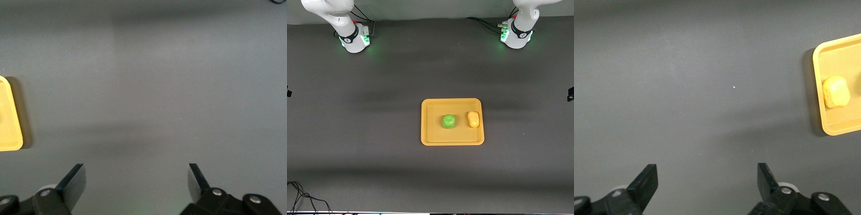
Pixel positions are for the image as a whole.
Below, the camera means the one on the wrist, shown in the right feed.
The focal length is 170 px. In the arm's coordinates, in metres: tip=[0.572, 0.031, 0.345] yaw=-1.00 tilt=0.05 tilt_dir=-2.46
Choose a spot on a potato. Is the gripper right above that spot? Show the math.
Potato: pixel (836, 91)
Going straight down, the gripper lands at: (714, 114)
Gap right in the image: about 0.320 m
Gap up in the image: about 0.062 m
Image right, in the arm's axes = (cos(yaw), sin(yaw)) = (cos(-1.00), sin(-1.00)) = (0.540, -0.841)
Image up, in the arm's axes = (-sin(yaw), cos(yaw)) = (0.841, 0.540)
Move = gap right * image right + gap up * image up = 0.320 * (0.540, -0.841) + 0.062 * (0.841, 0.540) = (0.225, -0.236) m
Target = tip + move = (0.572, 0.031) + (0.225, -0.236) = (0.797, -0.205) m
Distance to move = sqrt(0.225^2 + (-0.236)^2) = 0.326 m
Lined up (within 0.02 m)? 0.326 >= 0.02, so no
